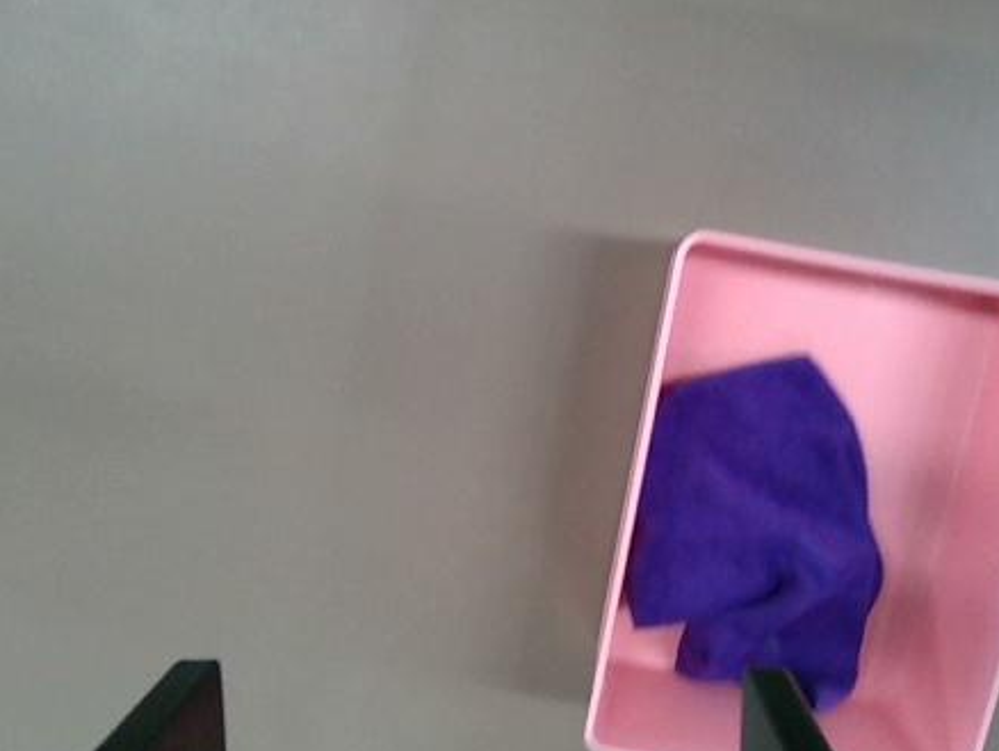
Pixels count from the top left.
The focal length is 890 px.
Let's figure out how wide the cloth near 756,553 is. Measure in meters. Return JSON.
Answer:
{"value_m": 0.163}
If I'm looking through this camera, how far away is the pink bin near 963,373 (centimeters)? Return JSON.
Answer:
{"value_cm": 59.2}
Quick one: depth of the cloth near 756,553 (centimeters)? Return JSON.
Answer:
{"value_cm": 58.9}
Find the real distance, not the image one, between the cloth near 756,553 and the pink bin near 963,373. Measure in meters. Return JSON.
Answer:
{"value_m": 0.185}
